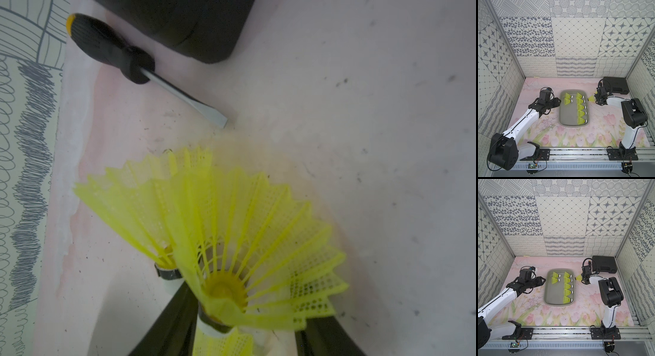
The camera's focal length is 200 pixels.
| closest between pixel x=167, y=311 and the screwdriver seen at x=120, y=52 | Pixel x=167, y=311. |
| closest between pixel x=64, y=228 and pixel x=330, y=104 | Pixel x=330, y=104. |
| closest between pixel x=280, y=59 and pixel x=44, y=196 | Pixel x=280, y=59. |
